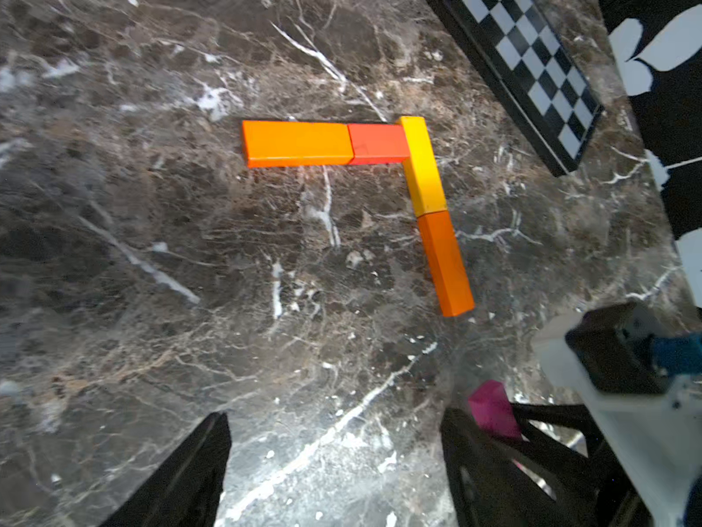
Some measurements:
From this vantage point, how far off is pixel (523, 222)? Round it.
0.36m

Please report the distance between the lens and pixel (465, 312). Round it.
0.30m

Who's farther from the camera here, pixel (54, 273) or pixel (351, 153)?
pixel (351, 153)

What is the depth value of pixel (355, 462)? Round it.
0.22m

